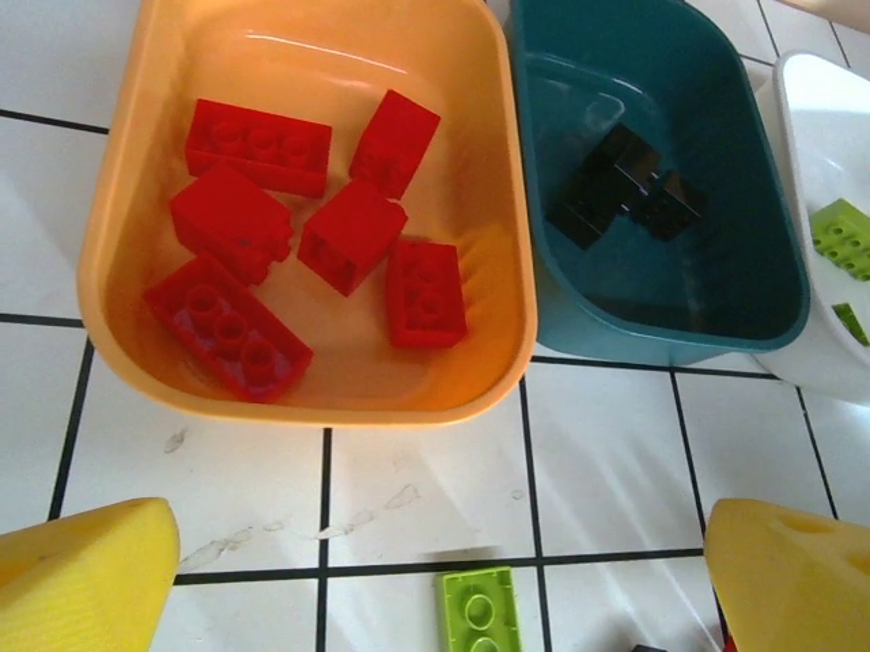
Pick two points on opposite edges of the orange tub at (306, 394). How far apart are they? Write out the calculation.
Real span: about 16.5 cm
Edges: (91, 213), (526, 213)
Span in pixels = 526 - 91 = 435 px
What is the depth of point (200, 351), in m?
0.211
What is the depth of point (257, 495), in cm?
22.1
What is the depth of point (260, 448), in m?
0.228
